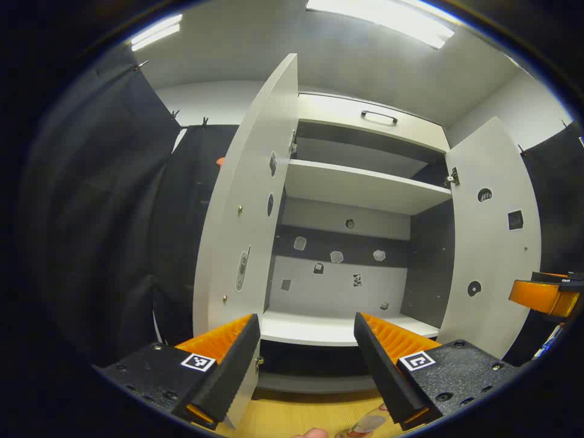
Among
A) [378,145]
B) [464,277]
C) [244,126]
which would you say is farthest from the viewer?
[378,145]

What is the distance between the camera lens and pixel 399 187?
46.6cm

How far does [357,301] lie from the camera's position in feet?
2.000

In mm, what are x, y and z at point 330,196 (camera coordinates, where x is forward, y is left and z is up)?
(632, -125, 86)

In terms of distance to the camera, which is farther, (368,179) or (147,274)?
(147,274)

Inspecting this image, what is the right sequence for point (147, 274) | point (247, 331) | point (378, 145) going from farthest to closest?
1. point (147, 274)
2. point (378, 145)
3. point (247, 331)

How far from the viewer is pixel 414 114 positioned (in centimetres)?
47.6

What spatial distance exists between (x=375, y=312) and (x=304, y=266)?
34.0 cm

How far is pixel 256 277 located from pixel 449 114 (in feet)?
7.439

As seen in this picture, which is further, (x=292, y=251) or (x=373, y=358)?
(x=292, y=251)

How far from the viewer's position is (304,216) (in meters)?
0.683

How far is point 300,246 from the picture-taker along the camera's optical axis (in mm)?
660

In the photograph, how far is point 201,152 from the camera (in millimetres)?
919

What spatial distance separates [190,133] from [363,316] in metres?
1.228

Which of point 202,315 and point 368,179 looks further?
point 368,179

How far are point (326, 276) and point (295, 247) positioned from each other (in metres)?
0.157

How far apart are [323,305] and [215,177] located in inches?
31.15

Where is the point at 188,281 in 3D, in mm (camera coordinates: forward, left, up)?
(766, 484, -323)

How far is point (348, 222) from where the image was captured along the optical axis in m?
0.670

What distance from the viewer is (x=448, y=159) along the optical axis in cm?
42.6

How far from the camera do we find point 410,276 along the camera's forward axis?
0.588 m

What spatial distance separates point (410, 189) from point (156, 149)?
42.22 inches

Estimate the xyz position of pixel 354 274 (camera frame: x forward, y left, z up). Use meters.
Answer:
(0.630, -0.218, -0.222)
